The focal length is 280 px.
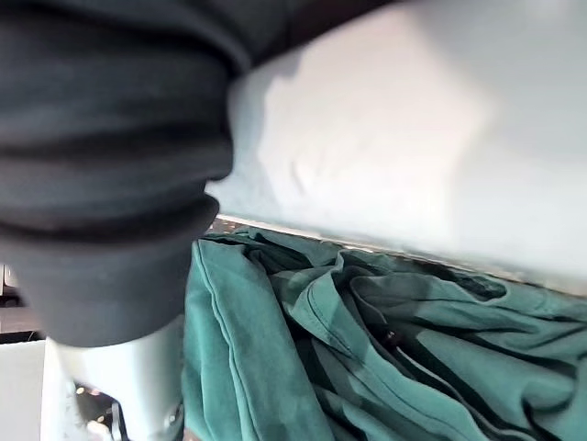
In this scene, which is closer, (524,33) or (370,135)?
(524,33)

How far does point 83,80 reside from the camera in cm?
7.9

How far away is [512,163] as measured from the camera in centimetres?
9.3

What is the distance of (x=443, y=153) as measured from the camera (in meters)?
0.102

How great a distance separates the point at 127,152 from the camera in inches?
3.63

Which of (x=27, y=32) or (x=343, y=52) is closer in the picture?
(x=27, y=32)

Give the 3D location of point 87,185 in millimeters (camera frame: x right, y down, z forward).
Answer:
(-64, -15, 88)

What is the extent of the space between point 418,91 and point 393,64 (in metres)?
0.013

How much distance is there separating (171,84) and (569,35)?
11.9 cm

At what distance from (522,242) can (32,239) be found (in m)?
0.179

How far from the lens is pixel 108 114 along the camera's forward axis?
0.088 meters

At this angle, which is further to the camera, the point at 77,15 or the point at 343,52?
the point at 343,52

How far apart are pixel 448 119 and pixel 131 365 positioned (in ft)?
0.400

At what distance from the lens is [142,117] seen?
0.094m

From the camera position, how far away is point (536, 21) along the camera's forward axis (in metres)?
0.074

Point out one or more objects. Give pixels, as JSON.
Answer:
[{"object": "teal cloth", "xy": [385, 340]}]

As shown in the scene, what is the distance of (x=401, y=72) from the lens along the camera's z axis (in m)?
0.098

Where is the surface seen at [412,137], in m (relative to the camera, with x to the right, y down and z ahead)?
(0.048, -0.036, 0.105)
